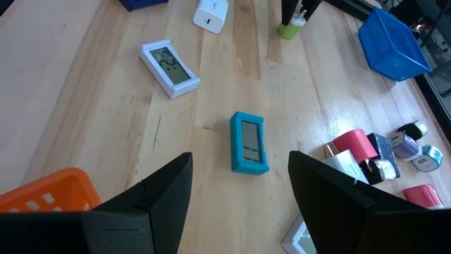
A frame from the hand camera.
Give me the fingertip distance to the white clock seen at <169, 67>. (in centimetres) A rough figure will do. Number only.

17

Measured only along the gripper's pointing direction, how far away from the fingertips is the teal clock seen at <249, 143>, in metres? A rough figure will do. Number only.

0.12

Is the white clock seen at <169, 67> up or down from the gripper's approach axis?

up

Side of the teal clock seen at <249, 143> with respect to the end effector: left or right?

right

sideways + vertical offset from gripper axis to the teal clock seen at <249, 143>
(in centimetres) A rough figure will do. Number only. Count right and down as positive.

(2, 5)

